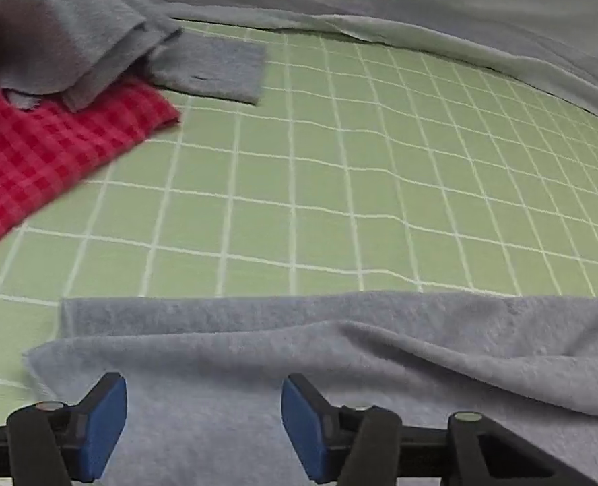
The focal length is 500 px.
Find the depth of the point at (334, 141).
~14.3 in.
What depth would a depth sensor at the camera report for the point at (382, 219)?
~12.5 in.
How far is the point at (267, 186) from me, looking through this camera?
~12.4 in.
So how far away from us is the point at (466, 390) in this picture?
~9.1 in.
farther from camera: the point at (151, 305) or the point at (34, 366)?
The point at (151, 305).
